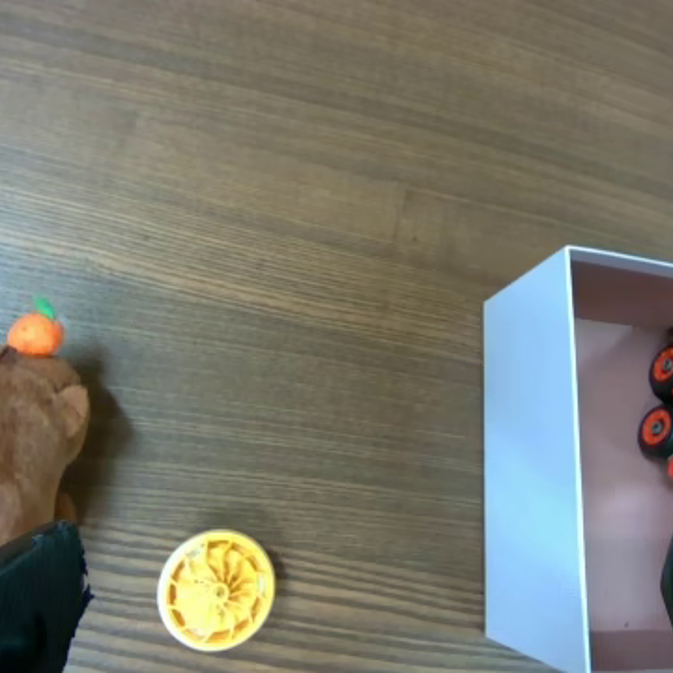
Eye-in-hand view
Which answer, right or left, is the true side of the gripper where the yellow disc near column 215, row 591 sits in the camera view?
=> Left
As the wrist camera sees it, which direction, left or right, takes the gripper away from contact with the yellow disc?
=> Right
